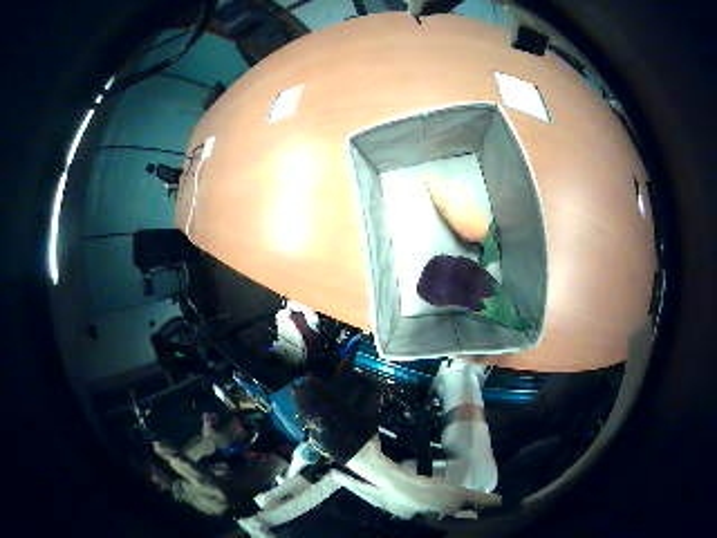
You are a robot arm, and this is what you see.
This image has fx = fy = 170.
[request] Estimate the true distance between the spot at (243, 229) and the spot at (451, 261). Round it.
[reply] Approximately 72cm.
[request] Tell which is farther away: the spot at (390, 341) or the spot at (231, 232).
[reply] The more distant is the spot at (231, 232).
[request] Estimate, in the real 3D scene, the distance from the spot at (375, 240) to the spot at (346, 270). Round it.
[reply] Best guess: 19cm.
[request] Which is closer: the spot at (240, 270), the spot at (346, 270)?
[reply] Looks like the spot at (346, 270).
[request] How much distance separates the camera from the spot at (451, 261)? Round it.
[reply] I'd estimate 25cm.
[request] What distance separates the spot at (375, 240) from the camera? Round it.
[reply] Roughly 25cm.
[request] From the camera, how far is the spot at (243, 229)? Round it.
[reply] Around 60cm.
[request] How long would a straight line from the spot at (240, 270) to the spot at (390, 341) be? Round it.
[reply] 66cm or so.
